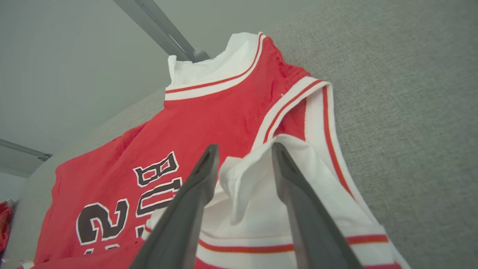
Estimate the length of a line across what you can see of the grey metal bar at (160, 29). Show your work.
Real span ~ 7.2 cm
Opposite edges: (152, 38), (170, 20)
Apparent span = sqrt((170 - 152)**2 + (38 - 20)**2) = 25 px
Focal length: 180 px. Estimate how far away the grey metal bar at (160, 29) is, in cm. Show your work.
Distance from the camera = focal length * real span / apparent span = 180 * 7.2 / 25 = 51.8 cm
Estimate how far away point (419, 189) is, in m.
0.10
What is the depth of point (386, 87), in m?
0.13
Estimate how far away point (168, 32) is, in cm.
51.2
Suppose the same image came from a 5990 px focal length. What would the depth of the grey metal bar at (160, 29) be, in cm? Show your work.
Distance from the camera = focal length * real span / apparent span = 5990 * 7.2 / 25 = 1725.1 cm
